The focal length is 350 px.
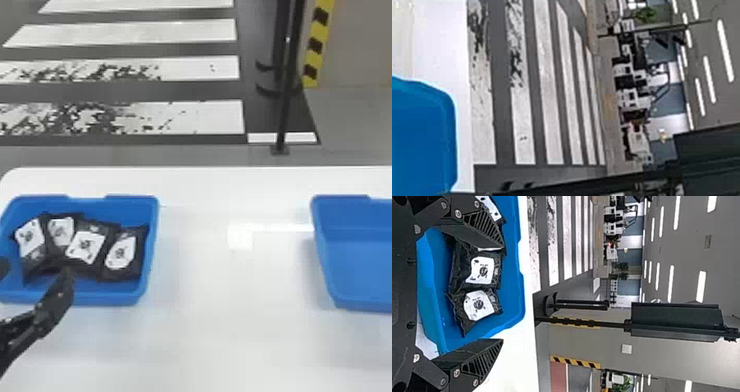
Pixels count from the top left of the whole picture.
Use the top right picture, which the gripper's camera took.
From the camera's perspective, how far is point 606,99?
24.483 ft

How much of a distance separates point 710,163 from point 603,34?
6057 mm

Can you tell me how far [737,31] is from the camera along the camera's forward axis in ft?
17.984

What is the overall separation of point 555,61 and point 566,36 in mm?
903

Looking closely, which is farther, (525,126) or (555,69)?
(555,69)

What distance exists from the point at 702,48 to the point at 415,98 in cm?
725.8

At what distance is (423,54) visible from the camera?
0.585 meters

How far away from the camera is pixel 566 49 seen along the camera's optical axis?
4869 mm

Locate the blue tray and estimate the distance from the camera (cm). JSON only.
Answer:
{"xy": [392, 142], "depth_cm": 47.5}

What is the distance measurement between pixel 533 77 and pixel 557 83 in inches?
30.79

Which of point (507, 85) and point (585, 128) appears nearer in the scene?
point (507, 85)

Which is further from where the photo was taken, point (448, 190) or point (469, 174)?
point (469, 174)

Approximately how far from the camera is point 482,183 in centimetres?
221.0

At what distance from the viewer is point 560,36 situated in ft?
15.277

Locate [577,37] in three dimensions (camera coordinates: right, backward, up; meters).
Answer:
(0.218, -5.779, 1.009)

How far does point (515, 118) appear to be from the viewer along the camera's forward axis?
2858mm

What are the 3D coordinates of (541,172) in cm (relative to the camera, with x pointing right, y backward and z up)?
(-20.8, -320.1, -67.5)

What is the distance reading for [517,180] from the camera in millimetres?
2700
